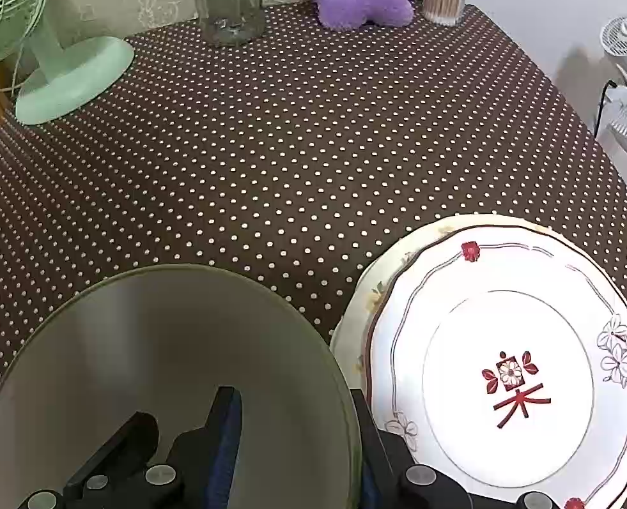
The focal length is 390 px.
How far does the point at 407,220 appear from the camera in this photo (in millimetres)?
276

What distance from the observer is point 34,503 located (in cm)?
5.4

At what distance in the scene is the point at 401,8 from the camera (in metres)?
0.401

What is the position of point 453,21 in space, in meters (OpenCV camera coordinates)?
(0.187, -0.313, 0.435)

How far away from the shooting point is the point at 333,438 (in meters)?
0.093

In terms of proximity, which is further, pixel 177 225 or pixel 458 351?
pixel 177 225

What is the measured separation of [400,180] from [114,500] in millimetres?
279

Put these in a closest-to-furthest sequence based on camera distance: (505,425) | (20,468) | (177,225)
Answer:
1. (20,468)
2. (505,425)
3. (177,225)

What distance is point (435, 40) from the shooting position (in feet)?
1.369

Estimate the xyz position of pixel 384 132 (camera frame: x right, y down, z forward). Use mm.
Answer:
(61, -105, 324)

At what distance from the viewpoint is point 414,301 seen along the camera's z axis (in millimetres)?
194

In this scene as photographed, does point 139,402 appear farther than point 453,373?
No

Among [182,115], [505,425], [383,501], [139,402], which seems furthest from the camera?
[182,115]

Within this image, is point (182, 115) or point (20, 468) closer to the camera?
point (20, 468)

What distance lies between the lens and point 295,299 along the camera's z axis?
0.807ft

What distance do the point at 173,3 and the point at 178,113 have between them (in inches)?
9.72

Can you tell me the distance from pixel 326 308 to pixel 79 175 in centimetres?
25.7

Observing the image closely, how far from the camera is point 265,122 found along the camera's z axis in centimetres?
33.2

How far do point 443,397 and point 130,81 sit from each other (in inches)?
17.31

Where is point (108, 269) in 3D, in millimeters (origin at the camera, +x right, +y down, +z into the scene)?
(-149, 8, 260)

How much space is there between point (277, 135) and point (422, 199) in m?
0.131

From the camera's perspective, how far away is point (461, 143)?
0.319 m

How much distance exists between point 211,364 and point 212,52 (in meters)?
0.401
